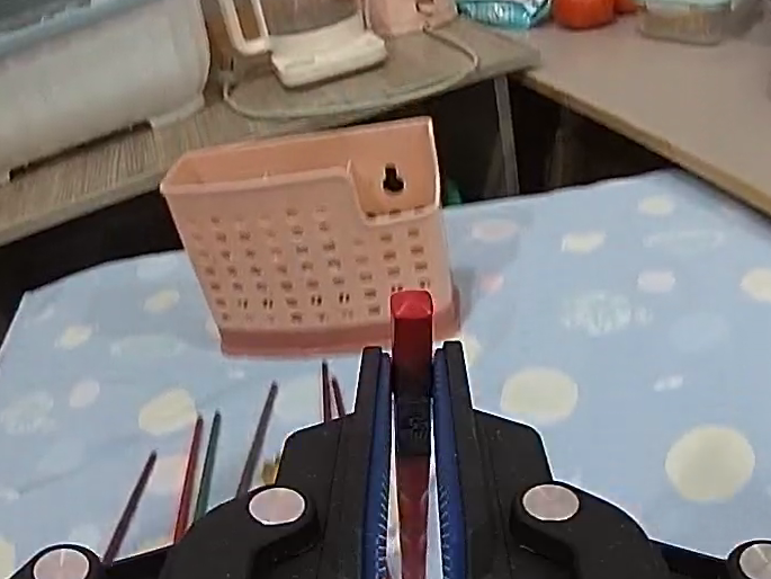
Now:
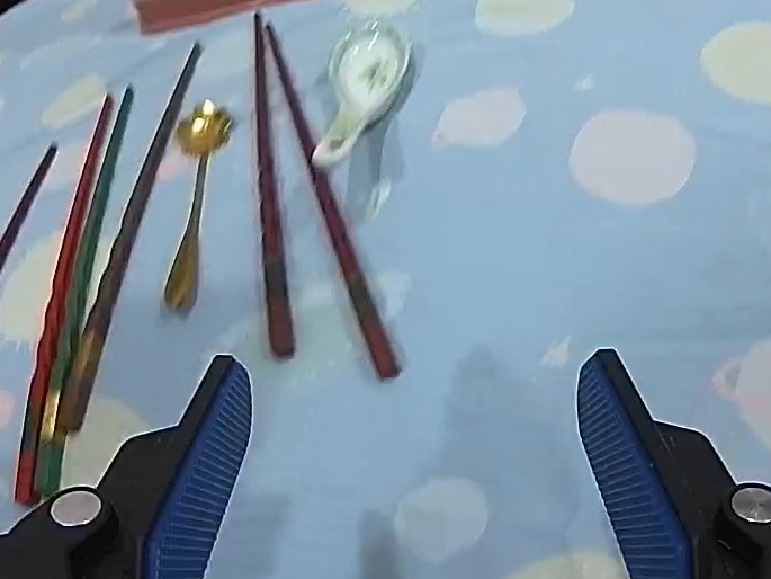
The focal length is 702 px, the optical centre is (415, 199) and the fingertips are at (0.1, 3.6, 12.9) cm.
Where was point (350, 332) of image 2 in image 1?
out of view
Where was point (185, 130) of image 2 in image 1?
[267, 471]
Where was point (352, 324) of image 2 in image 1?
out of view
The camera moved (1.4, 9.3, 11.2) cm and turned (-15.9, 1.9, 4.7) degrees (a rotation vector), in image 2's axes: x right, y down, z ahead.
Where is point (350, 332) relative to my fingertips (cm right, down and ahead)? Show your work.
Match in image 1: out of view, so can't triangulate
Estimated depth ≈ 22.3 cm
Right of the camera = (x - centre x) · depth / focal length = (350 - 415) · 22.3 / 702 = -2.1 cm
Down from the camera = (y - centre y) · depth / focal length = (332 - 199) · 22.3 / 702 = 4.2 cm
From the fingertips = (right, down, depth) - fingertips = (-2.1, 4.2, 22.3) - (0.1, 3.6, 12.9) = (-2.2, 0.6, 9.4) cm
Would the fingertips close on that exact spot? no
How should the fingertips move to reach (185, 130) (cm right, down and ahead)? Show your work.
Match in image 1: (267, 471)
Lens distortion: too large to triangulate
Estimated depth ≈ 31.3 cm
Right of the camera ≈ -10.7 cm
Down from the camera ≈ -3.2 cm
From the fingertips = (right, down, depth) - fingertips = (-10.7, -3.2, 31.3) - (0.1, 3.6, 12.9) = (-10.8, -6.8, 18.4) cm
Would the fingertips close on that exact spot? no
